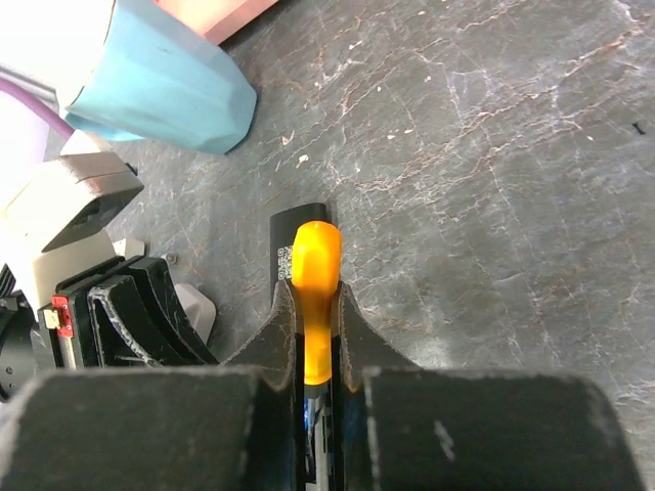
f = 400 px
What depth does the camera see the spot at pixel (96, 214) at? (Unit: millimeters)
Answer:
about 178 mm
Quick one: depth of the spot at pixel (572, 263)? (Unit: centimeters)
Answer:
about 15.0 cm
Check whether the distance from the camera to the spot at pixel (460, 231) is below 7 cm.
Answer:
no
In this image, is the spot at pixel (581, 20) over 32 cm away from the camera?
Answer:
no
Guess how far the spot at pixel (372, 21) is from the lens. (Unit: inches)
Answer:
about 9.4 in
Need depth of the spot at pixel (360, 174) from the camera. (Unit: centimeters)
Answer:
about 22.3 cm
